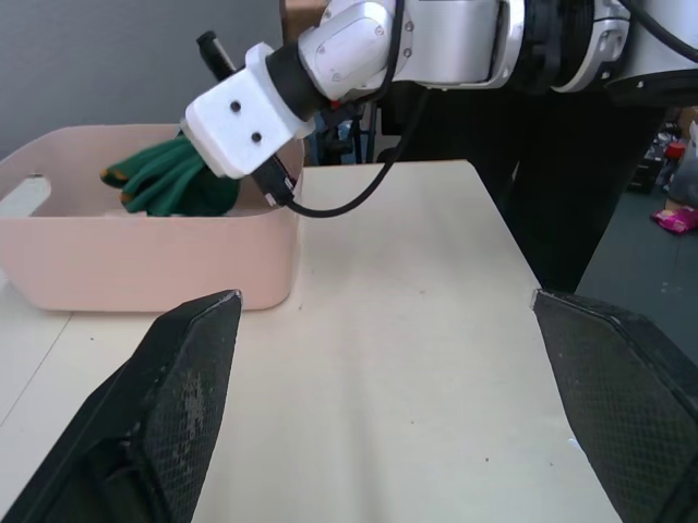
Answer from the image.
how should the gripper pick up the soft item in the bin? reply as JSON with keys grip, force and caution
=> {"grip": "pinch a bunched fold of the fabric from above", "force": "light to moderate", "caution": "keep clear of the bin walls and the other robot arm"}
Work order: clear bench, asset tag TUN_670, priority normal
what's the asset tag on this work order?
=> TUN_670
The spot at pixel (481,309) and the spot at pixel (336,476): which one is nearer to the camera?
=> the spot at pixel (336,476)
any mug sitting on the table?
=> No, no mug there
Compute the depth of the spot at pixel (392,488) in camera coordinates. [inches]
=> ~9.5 inches
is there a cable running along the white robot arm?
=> Yes, a black one
